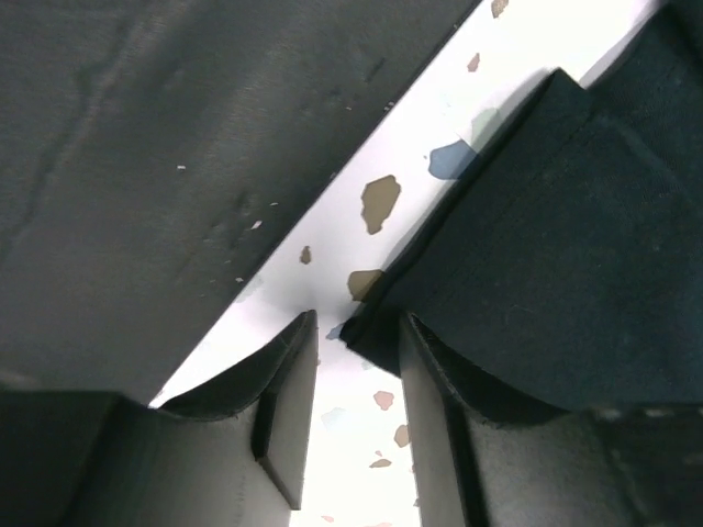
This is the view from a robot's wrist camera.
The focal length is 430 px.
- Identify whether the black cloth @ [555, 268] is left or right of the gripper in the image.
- right
